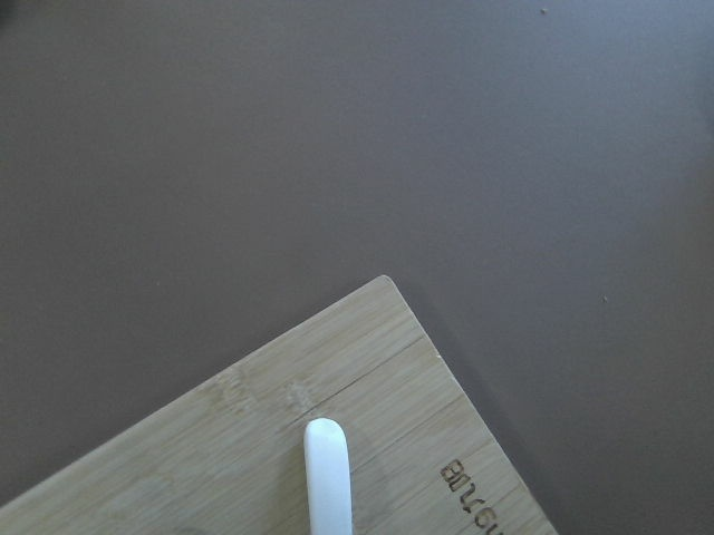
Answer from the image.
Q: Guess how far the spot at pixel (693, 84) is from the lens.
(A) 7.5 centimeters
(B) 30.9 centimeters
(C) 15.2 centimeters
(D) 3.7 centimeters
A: (B)
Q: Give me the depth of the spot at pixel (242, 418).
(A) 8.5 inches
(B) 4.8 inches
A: (A)
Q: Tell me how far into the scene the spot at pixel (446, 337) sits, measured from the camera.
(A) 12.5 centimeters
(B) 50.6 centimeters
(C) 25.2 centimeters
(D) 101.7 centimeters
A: (C)
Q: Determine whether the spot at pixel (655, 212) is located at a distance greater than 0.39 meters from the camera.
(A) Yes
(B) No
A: (B)
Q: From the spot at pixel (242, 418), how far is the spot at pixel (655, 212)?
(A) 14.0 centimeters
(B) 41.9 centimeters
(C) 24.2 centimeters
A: (C)
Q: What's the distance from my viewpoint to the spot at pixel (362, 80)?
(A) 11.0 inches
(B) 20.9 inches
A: (A)
